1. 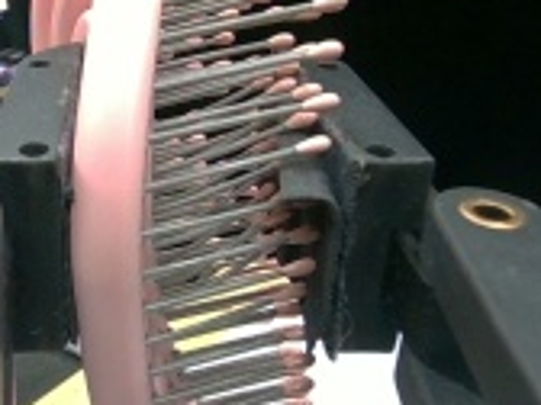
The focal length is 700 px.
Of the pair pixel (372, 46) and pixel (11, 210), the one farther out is pixel (372, 46).
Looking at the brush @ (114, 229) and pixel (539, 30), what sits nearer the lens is the brush @ (114, 229).
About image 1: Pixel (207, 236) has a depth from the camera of 9.9 cm.
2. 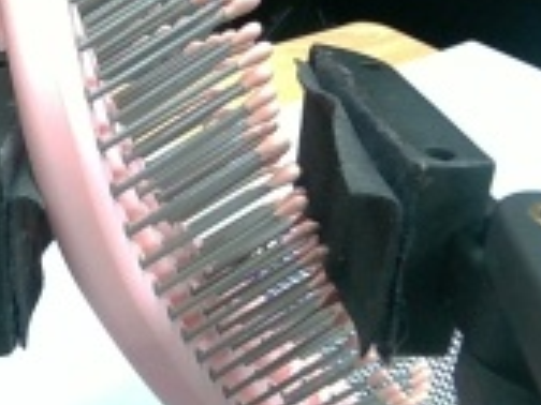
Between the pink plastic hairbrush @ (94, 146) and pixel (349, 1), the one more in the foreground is the pink plastic hairbrush @ (94, 146).
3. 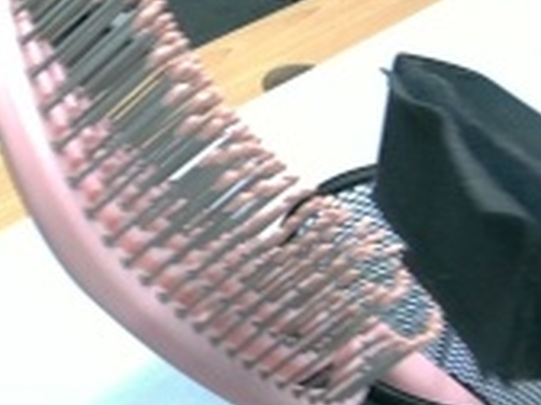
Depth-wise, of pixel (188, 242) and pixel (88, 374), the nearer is pixel (188, 242).
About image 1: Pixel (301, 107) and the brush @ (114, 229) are 3.3 cm apart.
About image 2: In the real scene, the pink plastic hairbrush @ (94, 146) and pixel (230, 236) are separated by 2.3 cm, point to point.
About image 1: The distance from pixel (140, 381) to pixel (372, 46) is 131.7 cm.
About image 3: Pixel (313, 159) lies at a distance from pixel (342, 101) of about 5.7 cm.
